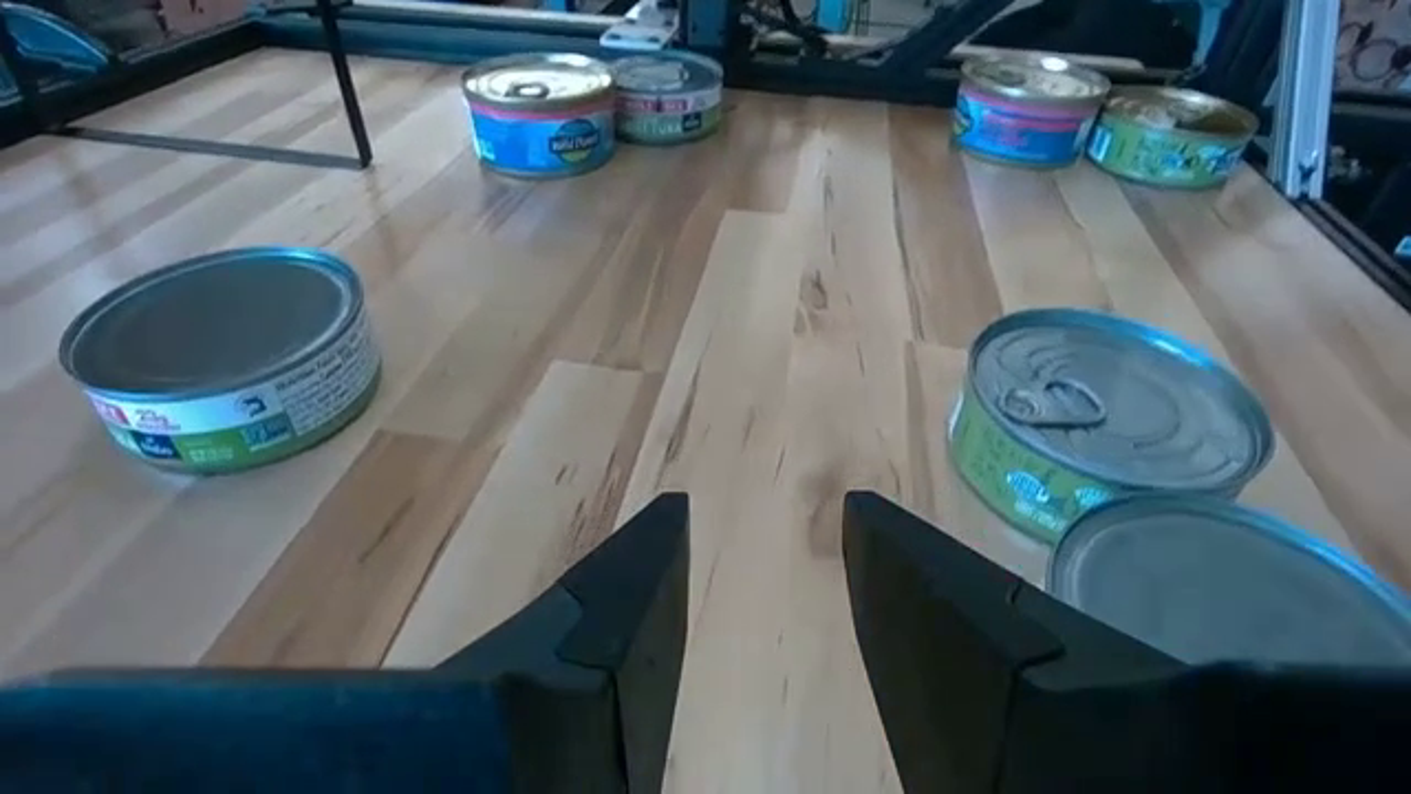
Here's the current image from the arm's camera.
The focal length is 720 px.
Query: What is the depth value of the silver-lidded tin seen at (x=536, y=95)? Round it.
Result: 15 in.
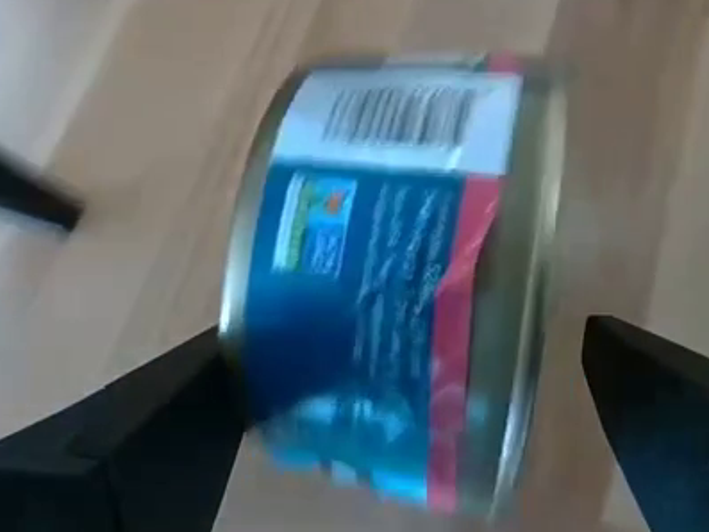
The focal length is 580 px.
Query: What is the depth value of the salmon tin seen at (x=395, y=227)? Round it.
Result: 3 in.
